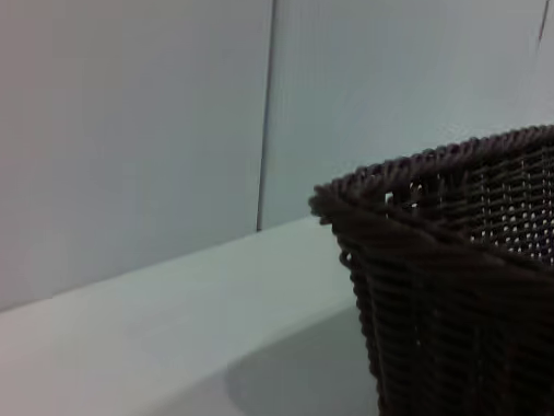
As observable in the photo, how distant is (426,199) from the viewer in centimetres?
28.0

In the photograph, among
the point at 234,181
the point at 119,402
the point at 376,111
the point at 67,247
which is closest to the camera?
the point at 119,402

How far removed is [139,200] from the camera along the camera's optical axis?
1.225 feet

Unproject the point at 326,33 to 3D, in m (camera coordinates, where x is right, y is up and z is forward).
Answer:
(0.032, 0.115, 0.444)

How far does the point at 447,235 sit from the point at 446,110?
413 mm

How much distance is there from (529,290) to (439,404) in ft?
0.197

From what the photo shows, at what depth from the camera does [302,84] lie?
44.2 centimetres

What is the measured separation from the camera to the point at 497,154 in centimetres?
32.0

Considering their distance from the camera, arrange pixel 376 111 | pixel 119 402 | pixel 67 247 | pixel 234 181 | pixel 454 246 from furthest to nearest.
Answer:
pixel 376 111 > pixel 234 181 > pixel 67 247 > pixel 119 402 > pixel 454 246

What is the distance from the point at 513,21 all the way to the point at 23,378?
0.534 metres

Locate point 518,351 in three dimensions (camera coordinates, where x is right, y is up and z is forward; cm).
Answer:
(6.7, -4.0, 18.9)

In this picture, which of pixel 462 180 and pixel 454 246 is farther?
pixel 462 180

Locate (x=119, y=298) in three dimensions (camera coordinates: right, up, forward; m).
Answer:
(-0.085, -0.049, 0.356)

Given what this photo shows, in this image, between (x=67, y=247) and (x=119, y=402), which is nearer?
(x=119, y=402)

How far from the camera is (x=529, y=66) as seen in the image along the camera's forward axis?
0.682 m

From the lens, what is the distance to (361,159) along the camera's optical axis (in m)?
0.518

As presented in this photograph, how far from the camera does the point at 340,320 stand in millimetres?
350

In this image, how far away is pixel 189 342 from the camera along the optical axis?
319 millimetres

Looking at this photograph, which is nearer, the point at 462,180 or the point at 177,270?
the point at 462,180

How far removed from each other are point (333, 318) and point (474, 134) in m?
0.354

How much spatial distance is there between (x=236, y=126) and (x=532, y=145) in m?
0.169

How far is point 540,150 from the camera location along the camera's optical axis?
354 mm

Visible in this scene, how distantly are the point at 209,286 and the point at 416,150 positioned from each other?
0.270 metres
